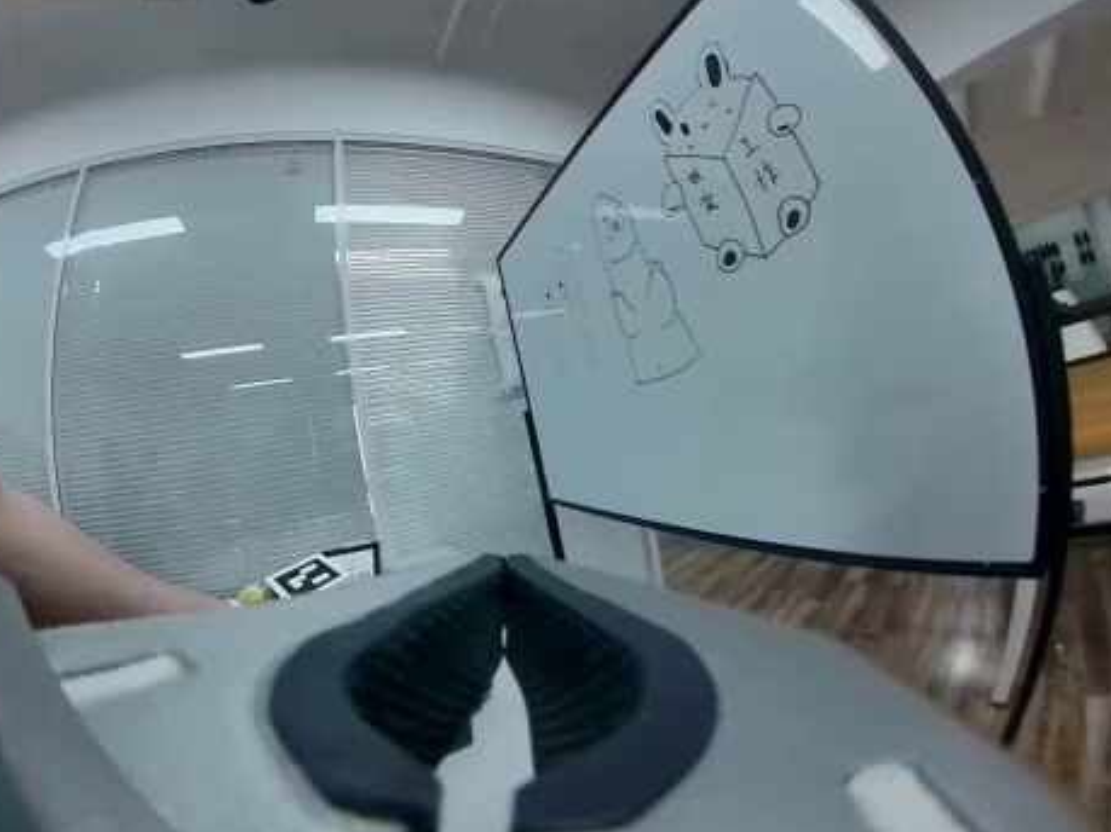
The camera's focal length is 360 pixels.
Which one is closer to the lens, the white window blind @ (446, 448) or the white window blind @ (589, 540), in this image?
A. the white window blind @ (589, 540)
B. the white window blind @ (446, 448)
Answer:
B. the white window blind @ (446, 448)
